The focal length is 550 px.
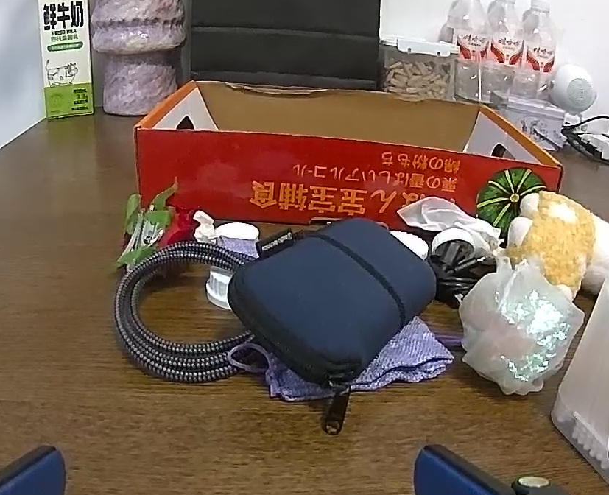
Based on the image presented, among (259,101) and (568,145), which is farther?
(568,145)

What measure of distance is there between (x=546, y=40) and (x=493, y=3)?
0.346 feet

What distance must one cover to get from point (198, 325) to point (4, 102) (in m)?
0.77

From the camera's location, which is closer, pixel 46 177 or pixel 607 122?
pixel 46 177

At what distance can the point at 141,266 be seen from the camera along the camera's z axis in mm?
295

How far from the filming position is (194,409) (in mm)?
240

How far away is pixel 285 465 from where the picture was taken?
0.22m

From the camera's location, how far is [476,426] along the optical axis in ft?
0.80

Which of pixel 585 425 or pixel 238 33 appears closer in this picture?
pixel 585 425

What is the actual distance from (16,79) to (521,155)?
79.5 centimetres

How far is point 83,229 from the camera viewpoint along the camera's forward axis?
0.41 m

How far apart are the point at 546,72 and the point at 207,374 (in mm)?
804

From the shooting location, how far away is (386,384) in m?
0.26

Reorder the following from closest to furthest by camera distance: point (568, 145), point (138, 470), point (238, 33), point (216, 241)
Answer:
point (138, 470), point (216, 241), point (238, 33), point (568, 145)

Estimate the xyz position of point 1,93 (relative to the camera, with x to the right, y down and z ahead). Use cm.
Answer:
(-51.5, -28.5, 83.1)

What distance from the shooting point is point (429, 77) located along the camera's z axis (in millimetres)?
765

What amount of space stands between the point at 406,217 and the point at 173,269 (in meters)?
0.18

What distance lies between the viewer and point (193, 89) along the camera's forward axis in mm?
577

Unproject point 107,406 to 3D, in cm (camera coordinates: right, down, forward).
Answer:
(-9.1, 7.3, 23.6)

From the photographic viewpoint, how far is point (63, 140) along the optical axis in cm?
63.7

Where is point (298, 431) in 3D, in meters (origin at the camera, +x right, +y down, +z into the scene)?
(-0.002, 0.081, 0.234)

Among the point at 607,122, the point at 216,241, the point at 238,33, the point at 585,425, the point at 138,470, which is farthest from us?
the point at 607,122

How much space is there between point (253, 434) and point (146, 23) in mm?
639
